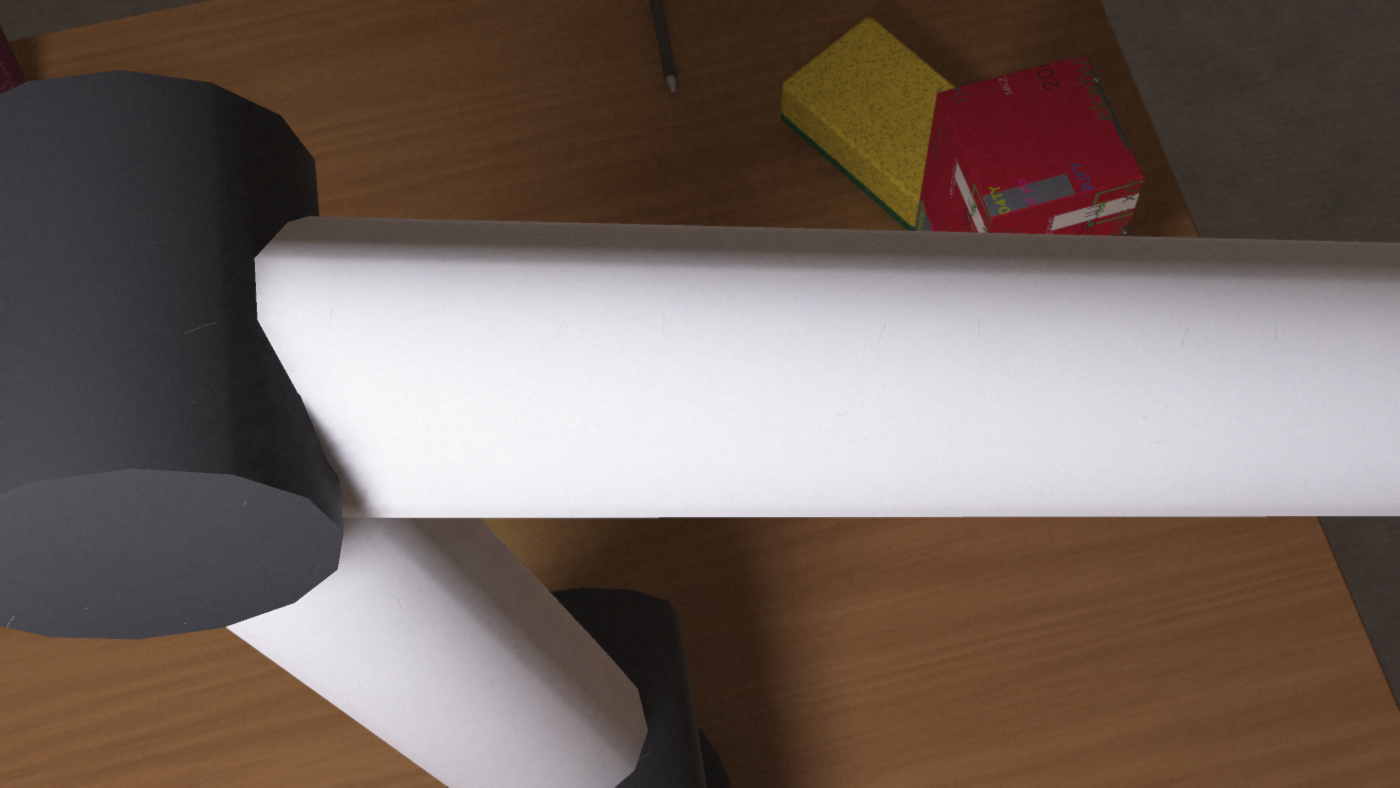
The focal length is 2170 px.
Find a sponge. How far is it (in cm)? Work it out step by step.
Pixel: (869, 114)
Endpoints: (838, 168), (928, 65)
Size in the image = √((928 - 838)² + (168 - 65)²) = 137 px
Actual size ≈ 7.6 cm
Distance = focal length · actual size / size in the image = 2170 · 7.6 / 137 = 120.4 cm
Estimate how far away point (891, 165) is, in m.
1.170
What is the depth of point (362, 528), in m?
0.628
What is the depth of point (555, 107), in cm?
122.9
